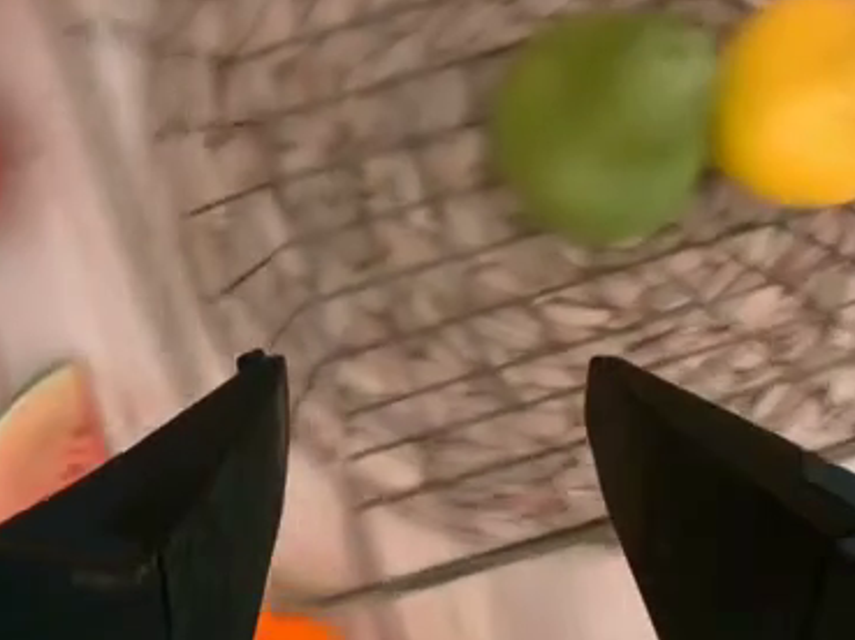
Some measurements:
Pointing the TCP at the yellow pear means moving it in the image up.
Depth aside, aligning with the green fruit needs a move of 0.058m to the right and 0.013m up.
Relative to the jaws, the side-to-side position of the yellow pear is 0.133m to the right.
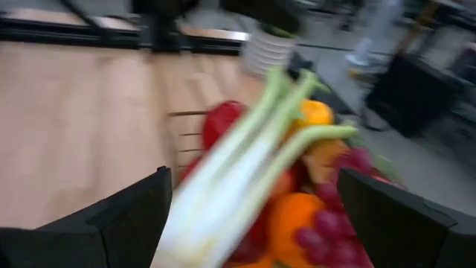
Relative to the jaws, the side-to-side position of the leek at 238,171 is 0.009m to the left.
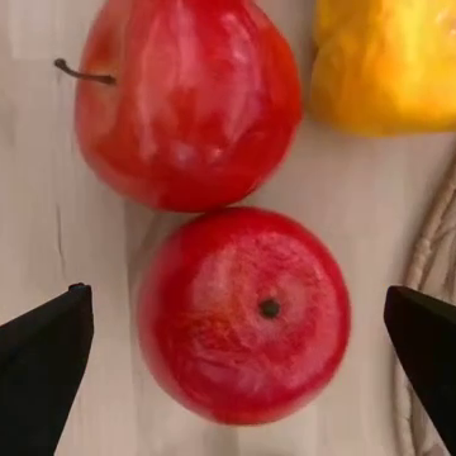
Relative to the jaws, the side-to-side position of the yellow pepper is 0.062m to the right.
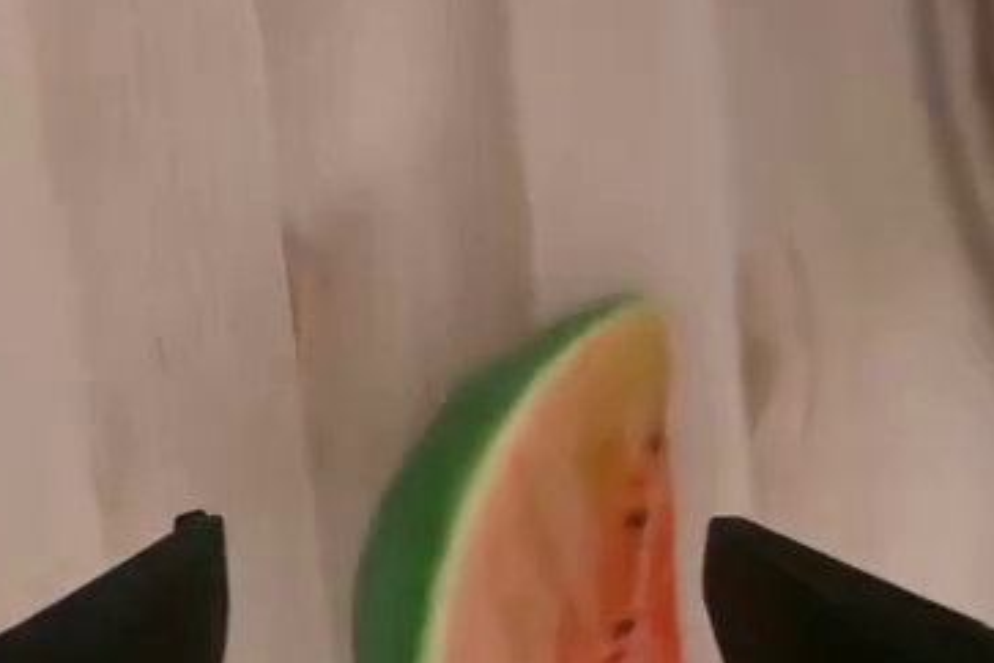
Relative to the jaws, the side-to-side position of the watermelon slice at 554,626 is 0.017m to the right.
